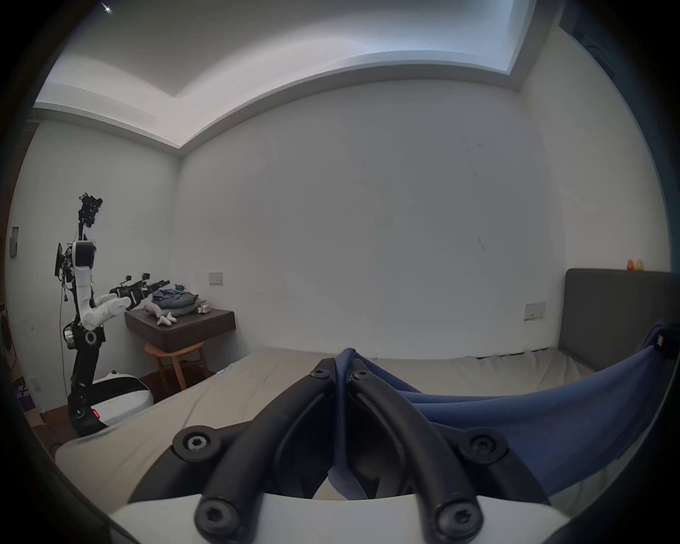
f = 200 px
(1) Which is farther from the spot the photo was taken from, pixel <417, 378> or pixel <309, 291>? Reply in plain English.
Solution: Pixel <309, 291>.
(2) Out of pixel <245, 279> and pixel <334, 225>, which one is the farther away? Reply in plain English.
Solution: Pixel <245, 279> is further away.
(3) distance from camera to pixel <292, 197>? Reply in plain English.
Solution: The camera is 1175mm from pixel <292, 197>.
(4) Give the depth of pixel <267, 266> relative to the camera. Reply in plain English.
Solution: That's 1239mm.
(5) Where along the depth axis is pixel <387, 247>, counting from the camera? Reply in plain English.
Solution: Estimated at 1039mm.
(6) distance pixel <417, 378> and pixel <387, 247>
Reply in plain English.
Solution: Around 676mm, point to point.
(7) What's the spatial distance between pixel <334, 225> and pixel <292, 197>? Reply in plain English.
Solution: Around 343mm, point to point.
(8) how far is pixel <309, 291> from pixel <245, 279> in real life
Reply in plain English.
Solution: Around 499mm, point to point.
